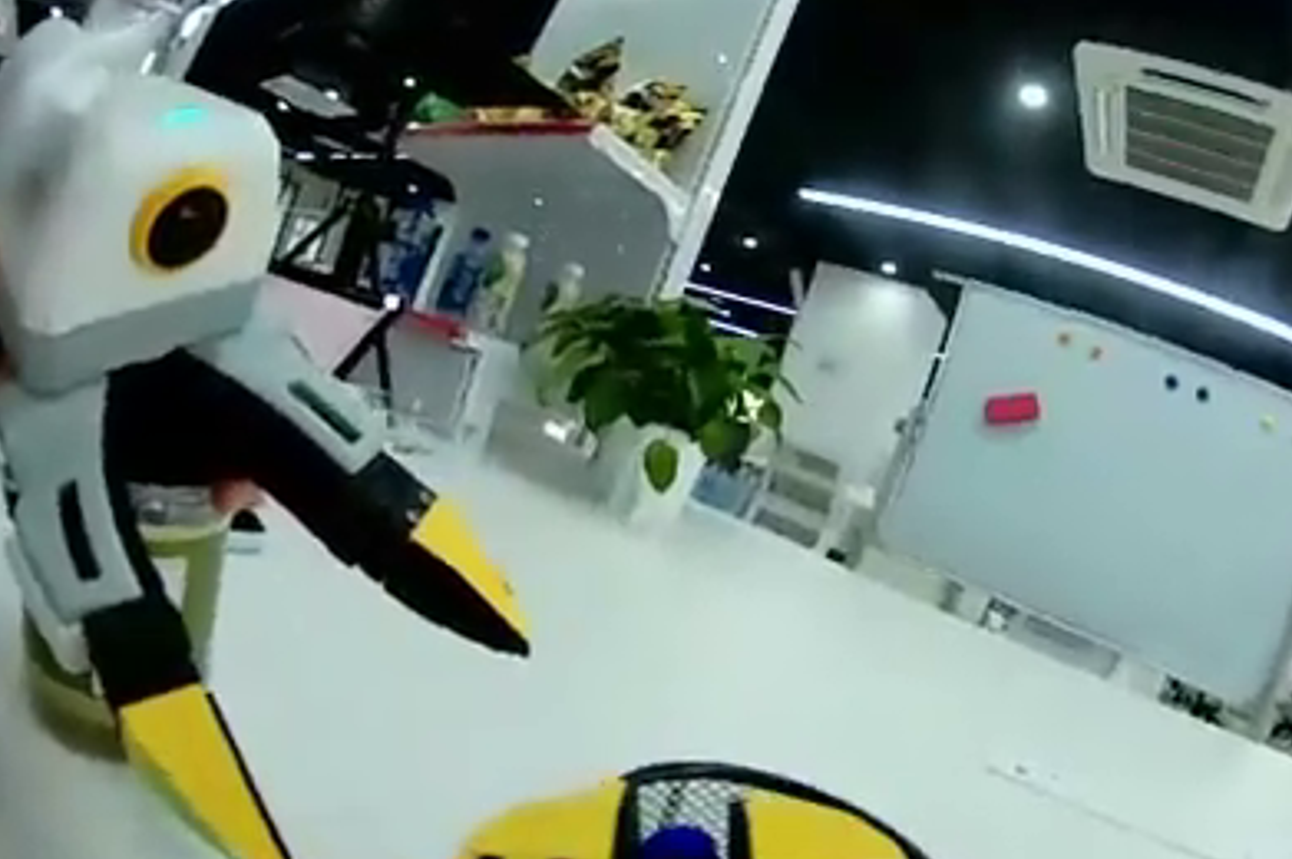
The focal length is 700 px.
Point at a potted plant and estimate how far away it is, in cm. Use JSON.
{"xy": [669, 391], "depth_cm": 90.8}
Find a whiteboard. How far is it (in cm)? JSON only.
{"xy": [1144, 517], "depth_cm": 112.1}
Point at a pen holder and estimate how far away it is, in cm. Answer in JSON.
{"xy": [183, 533], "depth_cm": 17.4}
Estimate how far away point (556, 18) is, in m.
1.515
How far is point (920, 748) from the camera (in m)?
0.474
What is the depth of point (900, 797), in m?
0.382
